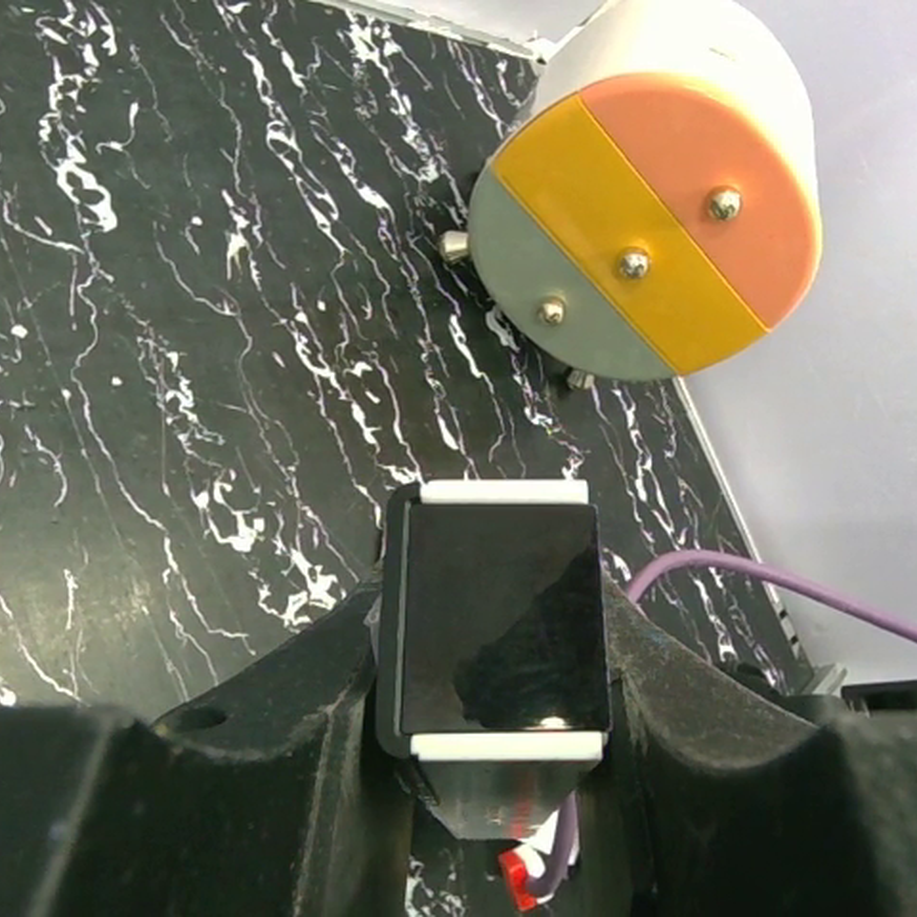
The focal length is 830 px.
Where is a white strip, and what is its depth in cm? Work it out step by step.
Position in the image: (440, 491)
Edge pixels: (421, 491), (587, 491)
Apparent size = 587 - 421 = 166 px
Actual size ≈ 1.8 cm
Depth = focal length · actual size / apparent size = 830 · 1.8 / 166 = 9.0 cm
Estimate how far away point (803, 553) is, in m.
0.884
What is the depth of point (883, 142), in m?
0.747
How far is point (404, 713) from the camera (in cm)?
8.2
